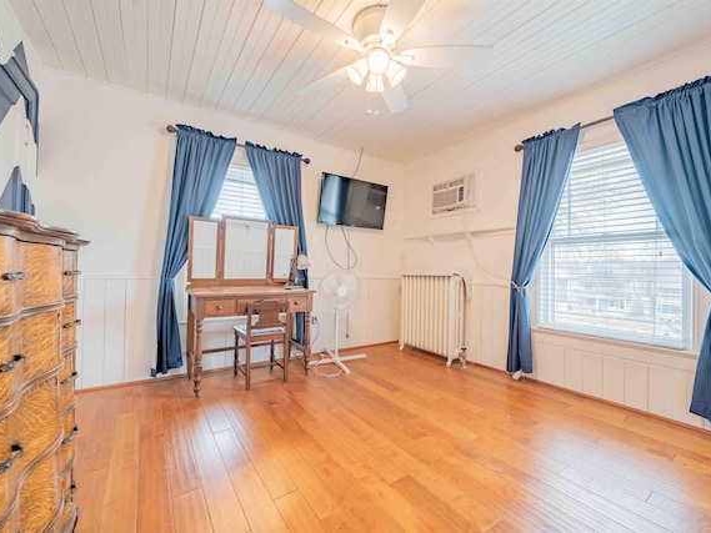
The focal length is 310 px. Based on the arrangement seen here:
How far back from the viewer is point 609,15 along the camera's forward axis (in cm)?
172

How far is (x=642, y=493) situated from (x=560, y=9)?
8.11 ft

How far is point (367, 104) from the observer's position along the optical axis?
2.67 metres

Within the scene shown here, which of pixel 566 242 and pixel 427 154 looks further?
pixel 427 154

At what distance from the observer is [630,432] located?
1941 millimetres

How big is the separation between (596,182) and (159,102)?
3.71m

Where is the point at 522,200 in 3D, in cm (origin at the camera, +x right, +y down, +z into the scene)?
(152, -60, 281)

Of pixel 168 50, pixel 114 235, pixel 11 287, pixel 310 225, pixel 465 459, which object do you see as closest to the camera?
pixel 11 287

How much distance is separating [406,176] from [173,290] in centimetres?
310

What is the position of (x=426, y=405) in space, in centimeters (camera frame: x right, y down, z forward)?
(52, 102, 227)

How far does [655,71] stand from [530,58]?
0.91 m

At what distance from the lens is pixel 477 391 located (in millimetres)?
2544

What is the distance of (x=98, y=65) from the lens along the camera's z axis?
2216mm

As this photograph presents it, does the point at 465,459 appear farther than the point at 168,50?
No

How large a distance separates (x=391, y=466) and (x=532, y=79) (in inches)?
110

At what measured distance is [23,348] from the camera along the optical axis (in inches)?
32.6

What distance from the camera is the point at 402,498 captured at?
1.36 m

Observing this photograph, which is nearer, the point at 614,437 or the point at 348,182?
the point at 614,437

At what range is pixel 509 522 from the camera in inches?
48.7

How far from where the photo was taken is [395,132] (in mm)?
3255

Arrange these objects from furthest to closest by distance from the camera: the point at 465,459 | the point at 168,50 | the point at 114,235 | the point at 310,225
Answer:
the point at 310,225
the point at 114,235
the point at 168,50
the point at 465,459

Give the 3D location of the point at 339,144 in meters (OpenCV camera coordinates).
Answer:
(-0.19, -1.42, 3.57)

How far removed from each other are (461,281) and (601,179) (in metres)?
1.47
